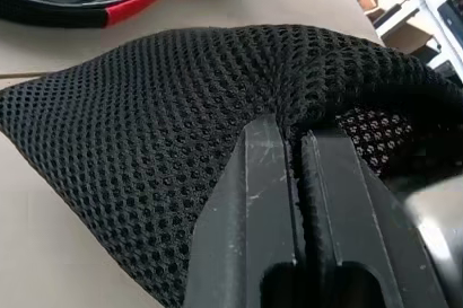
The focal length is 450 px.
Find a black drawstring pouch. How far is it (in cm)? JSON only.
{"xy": [166, 146], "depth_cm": 12.3}
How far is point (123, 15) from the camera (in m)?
0.280
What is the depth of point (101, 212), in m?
0.125
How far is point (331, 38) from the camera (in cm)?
11.8
